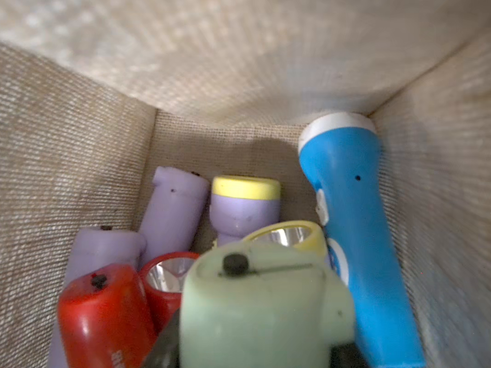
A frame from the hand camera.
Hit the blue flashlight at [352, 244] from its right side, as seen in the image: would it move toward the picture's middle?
Yes.
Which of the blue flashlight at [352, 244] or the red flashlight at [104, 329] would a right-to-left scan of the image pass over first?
The blue flashlight.
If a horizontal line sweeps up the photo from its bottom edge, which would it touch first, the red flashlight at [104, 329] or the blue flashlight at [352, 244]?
The red flashlight.
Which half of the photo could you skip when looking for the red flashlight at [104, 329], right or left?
Right.
